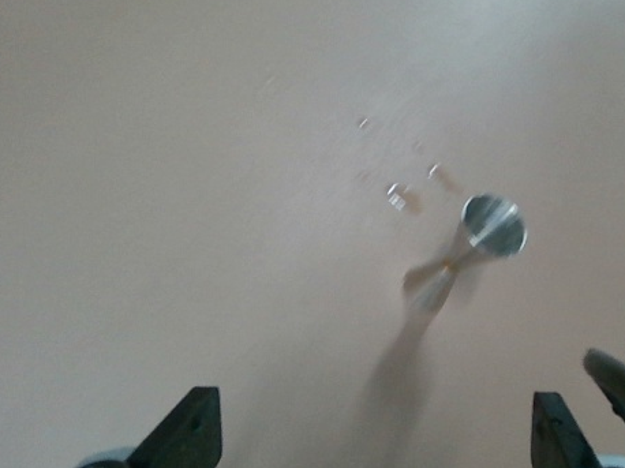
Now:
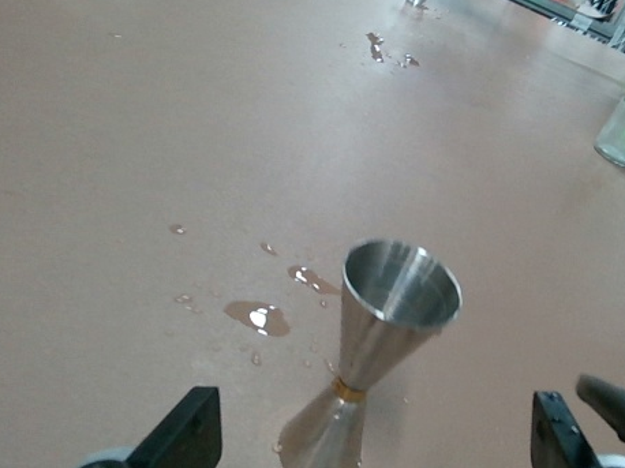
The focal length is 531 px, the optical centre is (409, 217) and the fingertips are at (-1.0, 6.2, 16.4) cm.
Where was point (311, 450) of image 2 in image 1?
[419, 290]
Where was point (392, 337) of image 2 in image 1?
[475, 254]
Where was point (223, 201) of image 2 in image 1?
[393, 102]
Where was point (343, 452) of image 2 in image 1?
[436, 297]
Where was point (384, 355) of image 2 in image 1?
[471, 259]
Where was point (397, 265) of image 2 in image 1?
[494, 213]
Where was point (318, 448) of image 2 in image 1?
[422, 291]
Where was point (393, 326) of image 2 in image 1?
[476, 250]
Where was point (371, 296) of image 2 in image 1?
[475, 226]
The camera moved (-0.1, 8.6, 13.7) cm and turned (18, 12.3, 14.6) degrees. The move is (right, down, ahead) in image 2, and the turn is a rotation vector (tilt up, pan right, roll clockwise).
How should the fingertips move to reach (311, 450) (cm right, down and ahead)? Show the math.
Match in image 1: (419, 290)
Lens distortion: small
With the camera's turn undone = (419, 290) rotated by (-18, -12.3, -14.6) degrees = (343, 485)
Shift in y = 485 - 450 = 35 px
Pixels from centre = 485 - 217 = 268 px
Depth = (focal length * move down - pixels from centre * move ahead) / shift = (531 * 8.6 - 268 * 13.7) / 35 = (4566.6 - 3671.6) / 35 = 895 / 35 = 25.6 cm
Right of the camera = (x - centre x) * depth / focal length = (311 - 409) * 25.6 / 531 = -4.7 cm
Down from the camera = (y - centre y) * depth / focal length = (450 - 217) * 25.6 / 531 = 11.2 cm
From the fingertips = (right, down, depth) - fingertips = (-4.7, 11.2, 25.6) - (-1.0, 6.2, 16.4) = (-3.7, 5.0, 9.2) cm
Would closing now pinch that exact spot? no
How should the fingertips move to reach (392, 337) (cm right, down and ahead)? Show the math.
Match in image 1: (475, 254)
Lens distortion: small
With the camera's turn undone = (475, 254) rotated by (-18, -12.3, -14.6) degrees = (392, 425)
Shift in y = 425 - 337 = 88 px
Pixels from centre = 425 - 217 = 208 px
Depth = (focal length * move down - pixels from centre * move ahead) / shift = (531 * 8.6 - 208 * 13.7) / 88 = (4566.6 - 2849.6) / 88 = 1717 / 88 = 19.5 cm
Right of the camera = (x - centre x) * depth / focal length = (392 - 409) * 19.5 / 531 = -0.6 cm
Down from the camera = (y - centre y) * depth / focal length = (337 - 217) * 19.5 / 531 = 4.4 cm
From the fingertips = (right, down, depth) - fingertips = (-0.6, 4.4, 19.5) - (-1.0, 6.2, 16.4) = (0.4, -1.8, 3.1) cm
Would closing now pinch that exact spot? no
